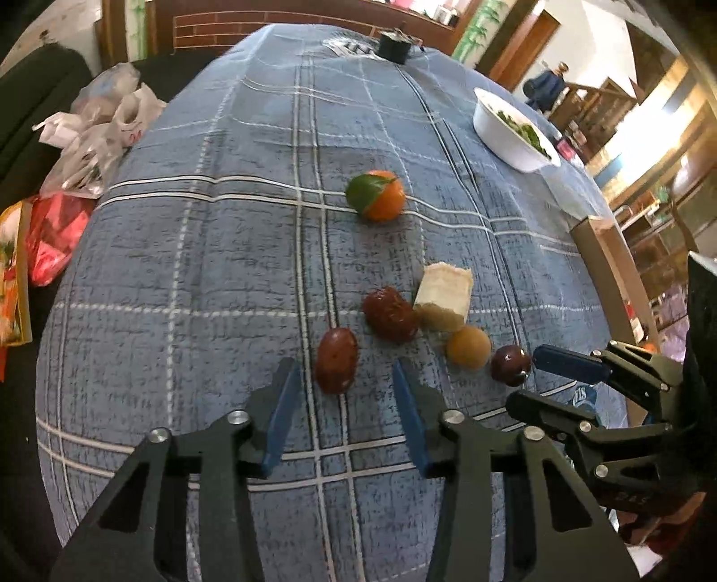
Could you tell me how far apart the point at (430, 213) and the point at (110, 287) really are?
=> roughly 8.6 inches
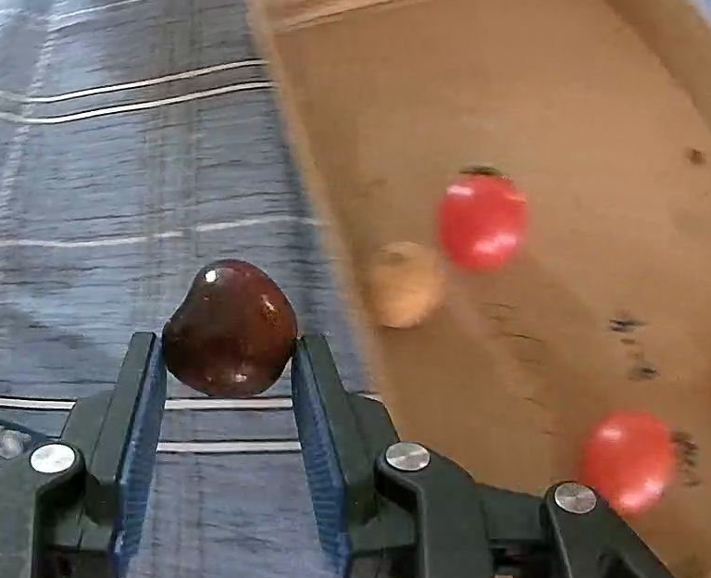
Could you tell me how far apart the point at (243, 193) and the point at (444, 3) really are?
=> roughly 5.8 inches
